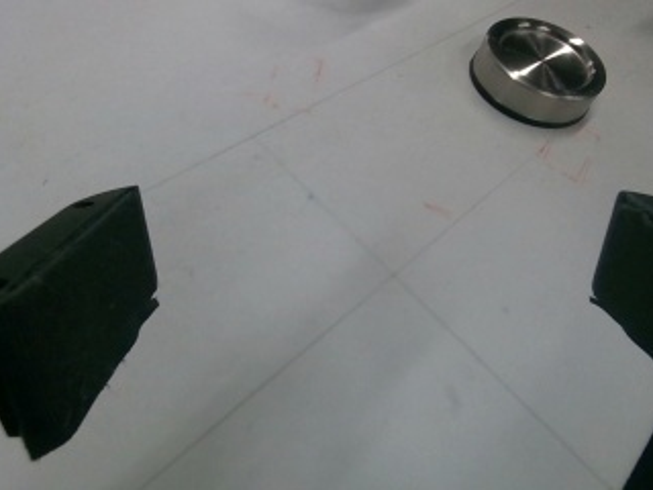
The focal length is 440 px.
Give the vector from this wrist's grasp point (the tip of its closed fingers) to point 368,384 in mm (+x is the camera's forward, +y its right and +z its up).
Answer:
(47, 5, -53)

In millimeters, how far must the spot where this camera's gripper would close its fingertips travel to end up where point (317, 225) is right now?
80

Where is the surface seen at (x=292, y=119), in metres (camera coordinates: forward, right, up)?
(0.217, -0.016, 0.061)

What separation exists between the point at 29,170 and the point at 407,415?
0.574ft

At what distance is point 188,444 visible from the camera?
0.14 metres

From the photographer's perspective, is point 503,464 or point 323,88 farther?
point 323,88

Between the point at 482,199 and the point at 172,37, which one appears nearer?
the point at 482,199

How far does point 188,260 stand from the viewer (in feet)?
0.56

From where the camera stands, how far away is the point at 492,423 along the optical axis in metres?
0.15

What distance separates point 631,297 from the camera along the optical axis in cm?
7.0

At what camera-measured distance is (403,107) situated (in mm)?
232

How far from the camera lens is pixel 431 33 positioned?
270mm

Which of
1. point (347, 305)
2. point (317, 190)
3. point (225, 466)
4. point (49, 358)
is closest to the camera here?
point (49, 358)

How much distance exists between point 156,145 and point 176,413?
0.377 ft

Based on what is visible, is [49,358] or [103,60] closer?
[49,358]

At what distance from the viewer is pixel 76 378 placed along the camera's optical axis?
0.222ft

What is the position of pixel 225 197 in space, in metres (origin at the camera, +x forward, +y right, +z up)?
(0.188, -0.042, 0.020)

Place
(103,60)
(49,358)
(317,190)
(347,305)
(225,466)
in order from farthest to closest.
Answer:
(103,60), (317,190), (347,305), (225,466), (49,358)

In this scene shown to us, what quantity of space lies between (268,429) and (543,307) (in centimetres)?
12.0

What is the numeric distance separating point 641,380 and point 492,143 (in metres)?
0.13

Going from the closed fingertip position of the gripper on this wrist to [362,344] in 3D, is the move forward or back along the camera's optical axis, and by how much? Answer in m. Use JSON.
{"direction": "forward", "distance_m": 0.054}

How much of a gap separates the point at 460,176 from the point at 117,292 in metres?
0.17

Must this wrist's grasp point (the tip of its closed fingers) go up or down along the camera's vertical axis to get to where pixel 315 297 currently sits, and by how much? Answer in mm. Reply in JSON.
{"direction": "down", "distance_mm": 24}

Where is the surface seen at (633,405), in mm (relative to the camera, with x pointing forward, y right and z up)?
(162, 117, -61)

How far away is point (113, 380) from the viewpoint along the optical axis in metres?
0.14

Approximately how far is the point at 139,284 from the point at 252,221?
104mm

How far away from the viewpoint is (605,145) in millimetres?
238
